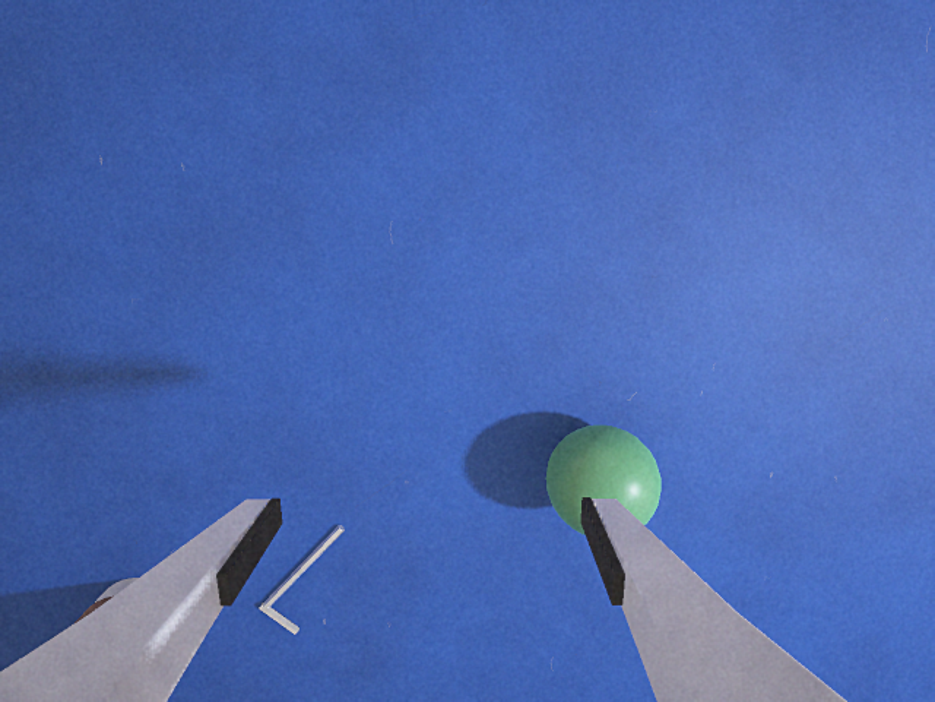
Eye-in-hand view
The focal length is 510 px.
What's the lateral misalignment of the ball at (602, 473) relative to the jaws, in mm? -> Right by 71 mm.
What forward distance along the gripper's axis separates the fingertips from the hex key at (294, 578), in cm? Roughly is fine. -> 13 cm.
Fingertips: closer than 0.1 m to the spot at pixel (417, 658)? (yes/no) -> No.
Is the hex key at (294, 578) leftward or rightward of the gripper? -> Left.
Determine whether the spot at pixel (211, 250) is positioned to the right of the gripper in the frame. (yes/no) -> No.
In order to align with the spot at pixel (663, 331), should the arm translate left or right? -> Right.
